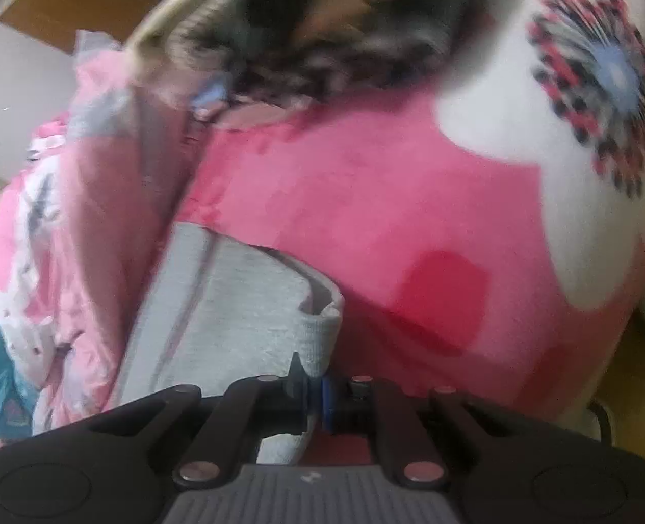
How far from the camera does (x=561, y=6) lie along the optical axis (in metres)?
0.167

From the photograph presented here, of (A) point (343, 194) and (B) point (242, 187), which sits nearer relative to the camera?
(A) point (343, 194)

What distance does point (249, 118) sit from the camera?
0.513m

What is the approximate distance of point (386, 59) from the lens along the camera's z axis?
221 millimetres

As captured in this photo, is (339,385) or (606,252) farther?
(606,252)

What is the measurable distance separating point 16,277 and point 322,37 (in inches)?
36.69

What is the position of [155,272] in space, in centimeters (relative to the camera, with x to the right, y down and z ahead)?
(-31.1, 1.9, 66.7)

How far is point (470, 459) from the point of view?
6.1 cm

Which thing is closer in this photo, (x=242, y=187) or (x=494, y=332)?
(x=494, y=332)

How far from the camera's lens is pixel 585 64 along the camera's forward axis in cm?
15.4

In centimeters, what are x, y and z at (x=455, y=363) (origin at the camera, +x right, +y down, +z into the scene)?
(5.9, 4.4, 15.7)

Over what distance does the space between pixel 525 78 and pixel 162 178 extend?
680mm

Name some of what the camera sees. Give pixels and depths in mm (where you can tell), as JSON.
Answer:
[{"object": "pink flowered cover", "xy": [407, 202], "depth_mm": 208}, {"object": "grey trouser leg", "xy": [249, 309]}]

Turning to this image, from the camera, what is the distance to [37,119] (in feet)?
6.346

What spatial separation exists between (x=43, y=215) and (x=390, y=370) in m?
0.863

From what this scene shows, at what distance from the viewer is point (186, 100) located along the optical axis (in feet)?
1.749

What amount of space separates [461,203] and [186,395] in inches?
5.98

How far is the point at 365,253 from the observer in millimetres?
220
